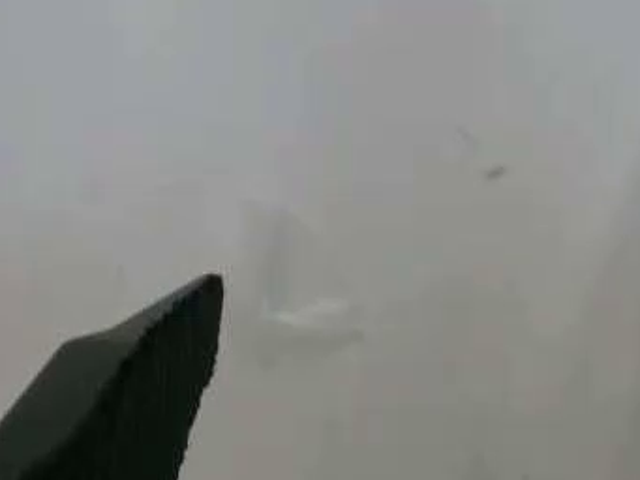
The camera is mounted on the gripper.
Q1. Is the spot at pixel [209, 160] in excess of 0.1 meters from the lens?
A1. yes

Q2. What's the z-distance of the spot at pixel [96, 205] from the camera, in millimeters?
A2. That's 357 millimeters.

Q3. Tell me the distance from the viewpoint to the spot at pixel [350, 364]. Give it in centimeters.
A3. About 35.0 centimeters from the camera.

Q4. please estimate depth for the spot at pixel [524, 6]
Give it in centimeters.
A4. 30.3 centimeters, roughly.

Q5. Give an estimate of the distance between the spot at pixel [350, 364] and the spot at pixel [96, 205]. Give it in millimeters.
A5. 155 millimeters

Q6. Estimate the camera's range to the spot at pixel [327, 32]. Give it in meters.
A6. Roughly 0.322 meters from the viewpoint.

